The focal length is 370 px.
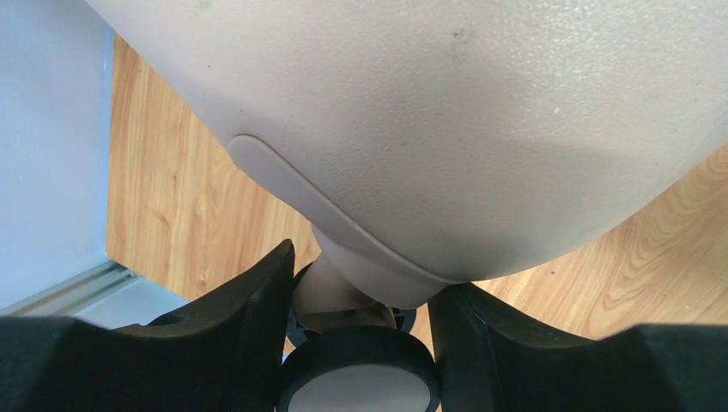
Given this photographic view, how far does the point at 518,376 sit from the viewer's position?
51 mm

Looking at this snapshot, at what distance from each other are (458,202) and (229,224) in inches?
14.36

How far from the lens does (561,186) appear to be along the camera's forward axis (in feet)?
0.285

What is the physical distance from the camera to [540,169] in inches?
3.30

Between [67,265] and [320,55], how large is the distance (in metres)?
0.535

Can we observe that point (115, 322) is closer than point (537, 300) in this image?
No

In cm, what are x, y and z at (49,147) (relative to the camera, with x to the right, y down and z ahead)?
(-32.9, -6.4, 37.5)

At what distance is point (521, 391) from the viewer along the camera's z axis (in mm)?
57

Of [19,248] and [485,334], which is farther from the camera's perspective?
[19,248]

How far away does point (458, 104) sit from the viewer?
7.5 centimetres

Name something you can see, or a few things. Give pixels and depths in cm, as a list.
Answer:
- black caster wheel [360, 378]: 11.0 cm
- shell [429, 112]: 7.7 cm

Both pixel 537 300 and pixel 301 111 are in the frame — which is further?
pixel 537 300

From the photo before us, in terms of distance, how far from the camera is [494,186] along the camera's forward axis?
87 millimetres

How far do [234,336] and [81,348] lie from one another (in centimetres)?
3.0

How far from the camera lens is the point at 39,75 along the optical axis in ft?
1.120

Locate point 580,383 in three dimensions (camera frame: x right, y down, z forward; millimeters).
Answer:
(24, 20, 42)

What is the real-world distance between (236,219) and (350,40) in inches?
14.36

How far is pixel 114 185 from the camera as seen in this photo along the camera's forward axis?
0.445m
